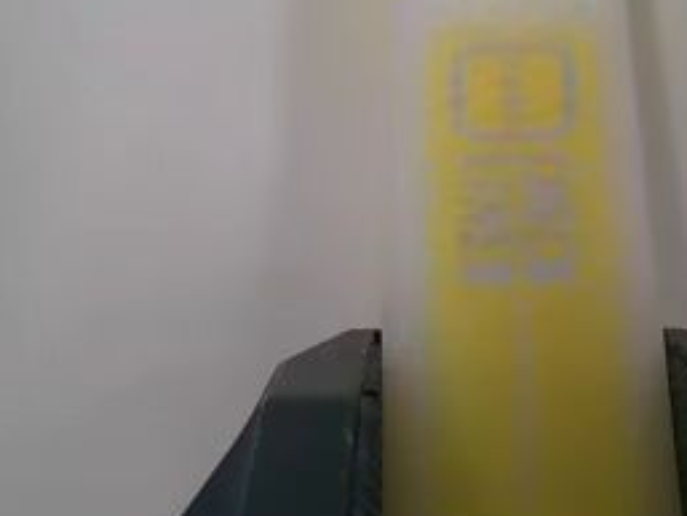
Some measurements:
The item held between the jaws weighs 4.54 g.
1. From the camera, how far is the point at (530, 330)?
Around 3.4 inches.
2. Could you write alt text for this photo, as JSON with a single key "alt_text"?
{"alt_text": "Blurry close-up of a white and yellow item with faint grey printing, between dark gripper jaws against a pale background"}
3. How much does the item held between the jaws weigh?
4.54 g
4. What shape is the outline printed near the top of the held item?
A rounded rectangle
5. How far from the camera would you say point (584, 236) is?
3.5 inches.
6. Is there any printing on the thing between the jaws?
Yes, there is some blurry grey printing on it.
